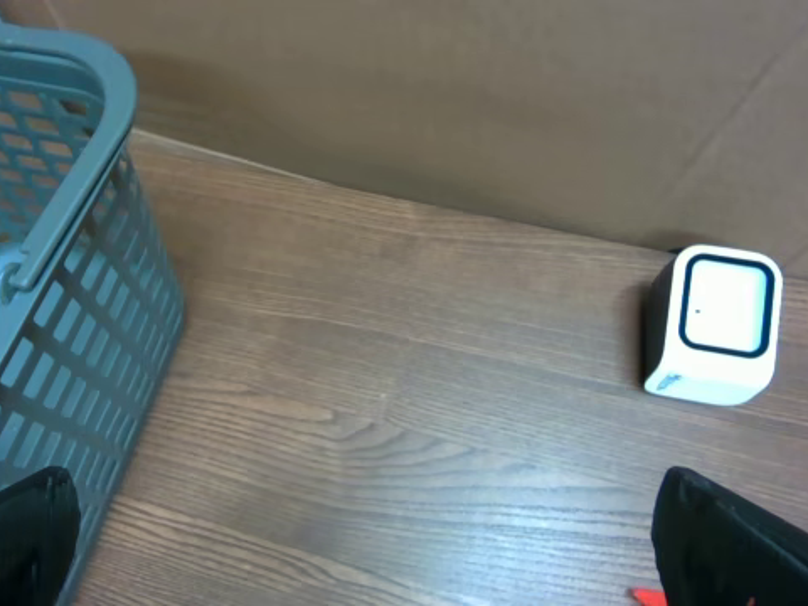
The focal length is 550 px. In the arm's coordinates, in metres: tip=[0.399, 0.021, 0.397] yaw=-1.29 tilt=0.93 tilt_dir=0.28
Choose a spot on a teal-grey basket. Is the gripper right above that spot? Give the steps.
Teal-grey basket: at (9, 280)
Where the gripper would land: (358, 568)
Error right in the picture ≈ -0.170 m
Error up in the picture ≈ 0.118 m
Picture right, in the arm's axes = (cos(yaw), sin(yaw)) = (cos(-1.29), sin(-1.29)) = (0.277, -0.961)
Picture up, in the arm's axes = (-sin(yaw), cos(yaw)) = (0.961, 0.277)
Move = error right × picture right + error up × picture up = -0.170 × (0.277, -0.961) + 0.118 × (0.961, 0.277) = (0.066, 0.196) m
Target = tip + move = (0.399, 0.021) + (0.066, 0.196) = (0.465, 0.217) m
Length of the move = √(0.066² + 0.196²) = 0.207 m
Lined up (within 0.02 m)? 0.207 ≥ 0.02, so no
